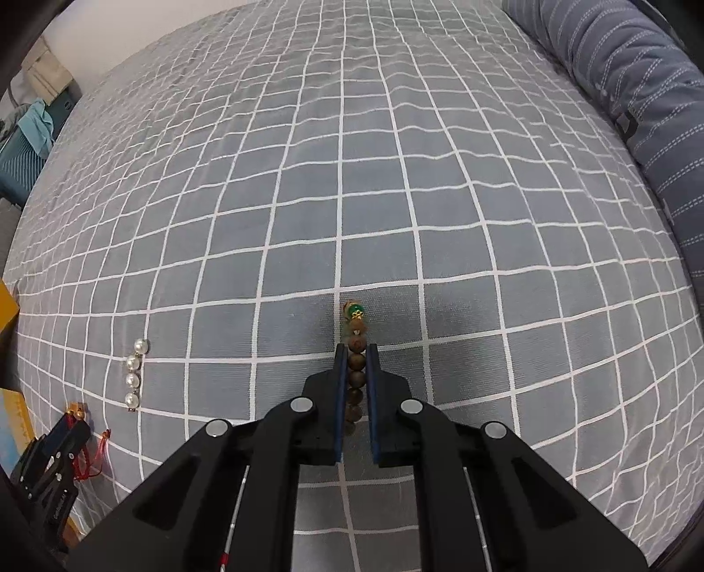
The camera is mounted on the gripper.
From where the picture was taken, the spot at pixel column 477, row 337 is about 6 inches away.
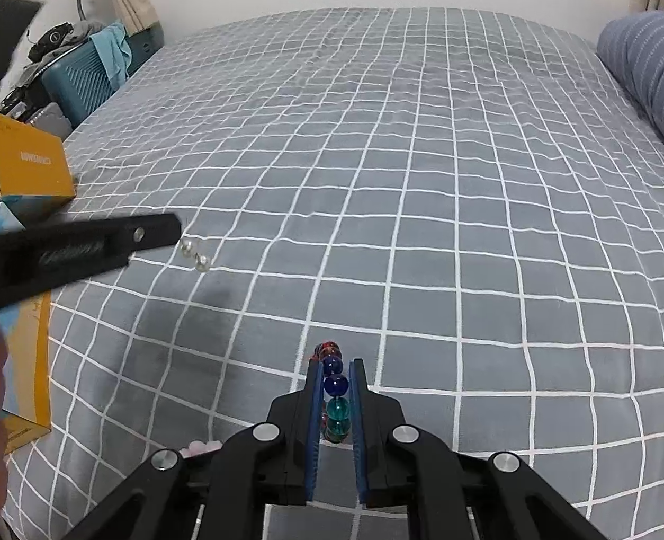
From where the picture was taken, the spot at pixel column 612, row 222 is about 9 inches away.
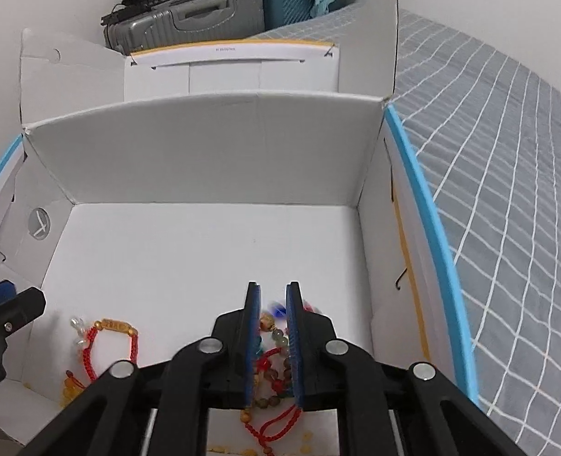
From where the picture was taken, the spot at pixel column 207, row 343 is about 3 inches away.
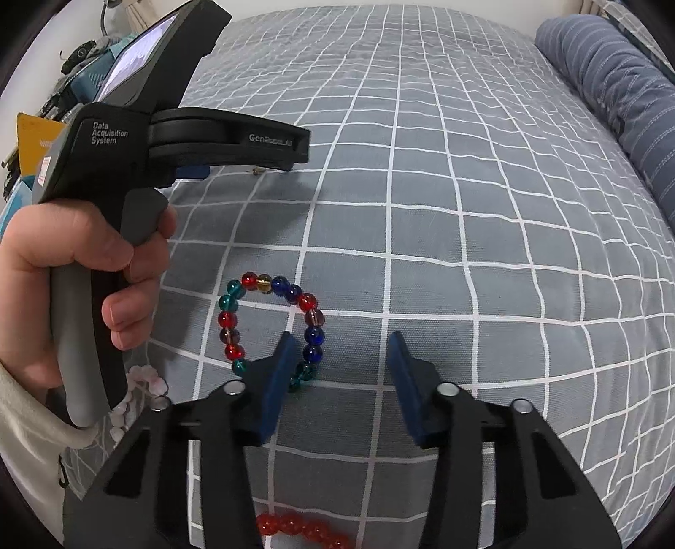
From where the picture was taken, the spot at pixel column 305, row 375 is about 5 inches away.
